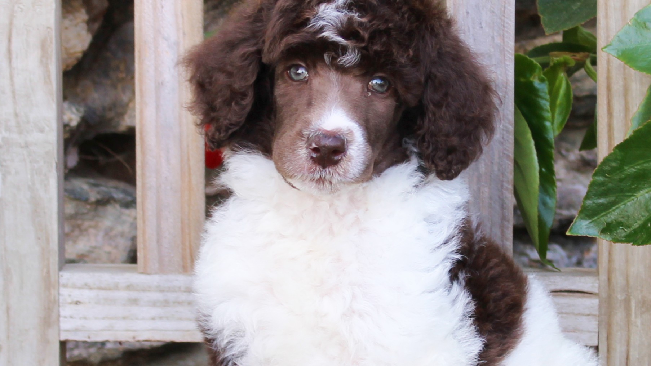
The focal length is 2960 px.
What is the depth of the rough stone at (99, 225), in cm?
183.6
